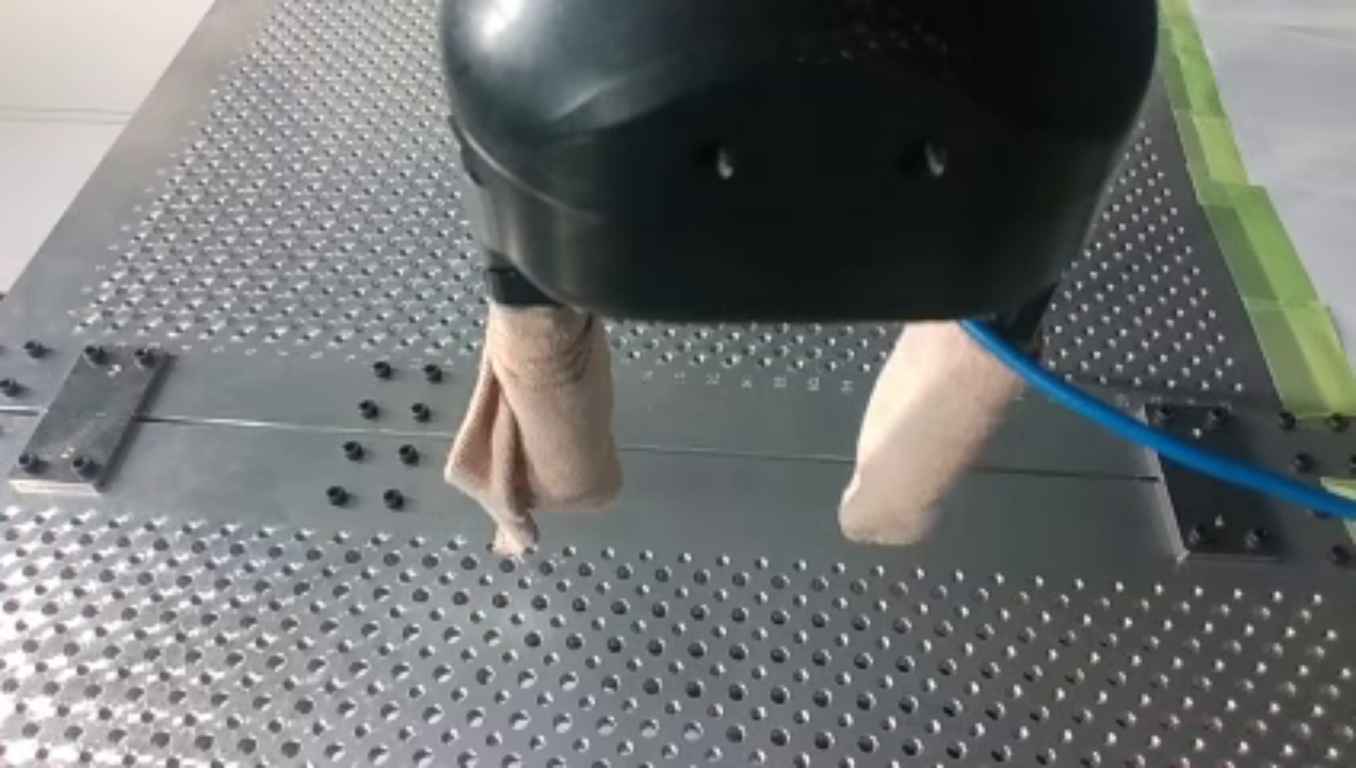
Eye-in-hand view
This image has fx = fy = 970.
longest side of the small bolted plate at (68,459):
9.8 centimetres
